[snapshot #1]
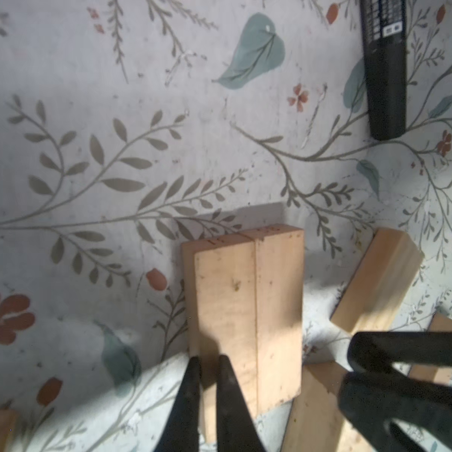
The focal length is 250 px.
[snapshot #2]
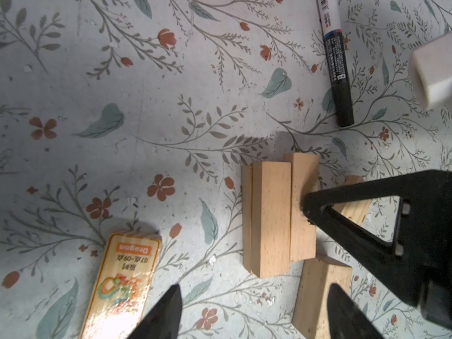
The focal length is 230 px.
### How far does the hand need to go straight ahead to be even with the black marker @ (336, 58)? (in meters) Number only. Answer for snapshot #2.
0.166

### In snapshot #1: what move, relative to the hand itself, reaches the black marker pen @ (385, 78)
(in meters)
right: 0.083, up: 0.092, forward: 0.069

